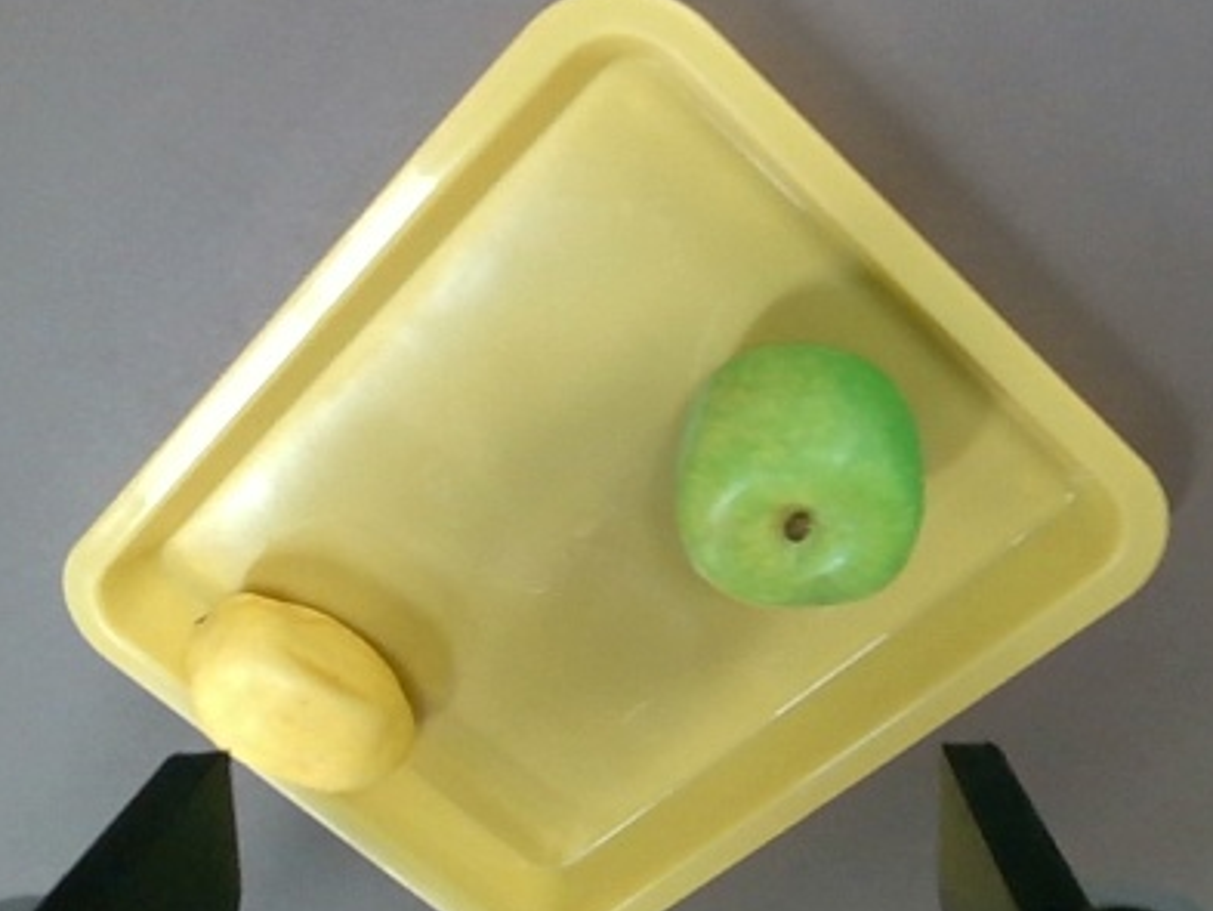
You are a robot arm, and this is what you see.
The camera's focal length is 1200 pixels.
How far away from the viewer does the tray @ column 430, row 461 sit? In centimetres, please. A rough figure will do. 44cm
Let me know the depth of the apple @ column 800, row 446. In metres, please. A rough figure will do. 0.34m
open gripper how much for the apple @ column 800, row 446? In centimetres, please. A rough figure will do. 7cm
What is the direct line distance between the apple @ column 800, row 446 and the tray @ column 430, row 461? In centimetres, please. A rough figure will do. 16cm
